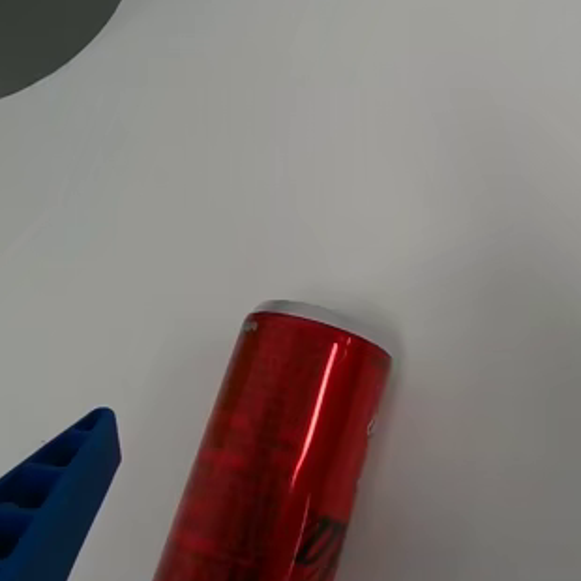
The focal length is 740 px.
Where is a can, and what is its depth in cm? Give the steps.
Location: (270, 495)
Opposite edges: (192, 470), (352, 518)
Apparent span = √((352 - 192)² + (518 - 470)²) = 167 px
True span ≈ 5.0 cm
Distance = focal length × true span / apparent span = 740 × 5.0 / 167 = 22.2 cm
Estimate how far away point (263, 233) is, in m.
0.312
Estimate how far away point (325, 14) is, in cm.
36.4
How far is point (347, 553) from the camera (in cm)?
24.3
